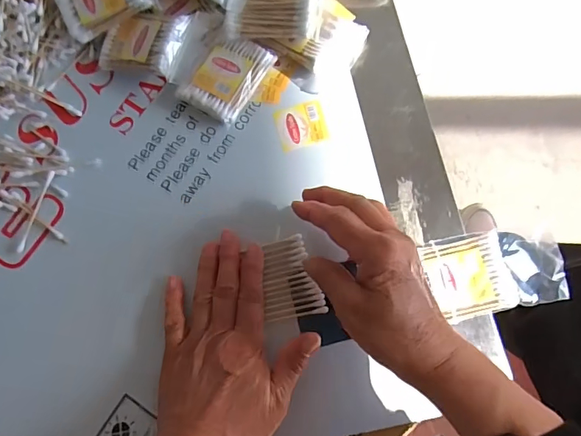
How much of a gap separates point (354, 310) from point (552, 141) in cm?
77.1

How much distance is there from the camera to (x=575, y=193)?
0.821 m

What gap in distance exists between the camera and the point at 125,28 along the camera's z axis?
0.395 meters

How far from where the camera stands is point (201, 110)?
386 millimetres

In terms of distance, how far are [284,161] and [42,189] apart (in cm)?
20.9

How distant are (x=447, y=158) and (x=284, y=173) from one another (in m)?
0.574

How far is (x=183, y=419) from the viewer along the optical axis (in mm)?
288

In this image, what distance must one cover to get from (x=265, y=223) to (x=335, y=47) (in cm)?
16.8

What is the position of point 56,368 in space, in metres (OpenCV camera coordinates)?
(-0.187, 0.120, 0.354)

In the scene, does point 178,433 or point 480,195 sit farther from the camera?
point 480,195

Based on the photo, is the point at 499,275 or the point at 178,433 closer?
the point at 178,433

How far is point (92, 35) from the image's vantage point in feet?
1.300

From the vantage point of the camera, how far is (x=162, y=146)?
390 millimetres

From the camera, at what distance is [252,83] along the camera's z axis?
0.386 metres

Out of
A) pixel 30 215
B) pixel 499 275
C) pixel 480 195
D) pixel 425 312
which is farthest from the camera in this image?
pixel 480 195

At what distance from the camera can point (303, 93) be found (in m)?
0.395

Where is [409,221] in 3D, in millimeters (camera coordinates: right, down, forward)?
(97, 3, 362)

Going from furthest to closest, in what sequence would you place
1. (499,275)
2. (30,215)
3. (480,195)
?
(480,195), (30,215), (499,275)

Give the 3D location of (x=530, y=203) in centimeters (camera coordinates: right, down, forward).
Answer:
(44.8, -2.7, 82.6)

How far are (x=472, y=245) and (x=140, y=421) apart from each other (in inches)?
11.37

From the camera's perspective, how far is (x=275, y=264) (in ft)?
1.165

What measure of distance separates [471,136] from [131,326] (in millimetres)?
744

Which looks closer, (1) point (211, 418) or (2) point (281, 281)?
(1) point (211, 418)
